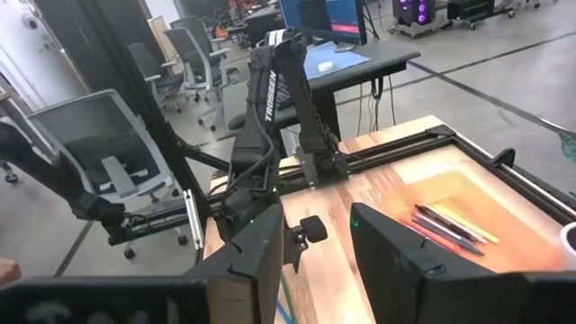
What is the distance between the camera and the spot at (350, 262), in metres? 0.60
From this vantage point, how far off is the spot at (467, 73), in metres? 3.24
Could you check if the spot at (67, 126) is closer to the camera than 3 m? yes
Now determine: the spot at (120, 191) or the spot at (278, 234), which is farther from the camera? spot at (120, 191)
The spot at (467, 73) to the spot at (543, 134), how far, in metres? 1.37
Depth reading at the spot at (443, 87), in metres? 3.11
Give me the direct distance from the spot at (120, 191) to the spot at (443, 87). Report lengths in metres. 3.15
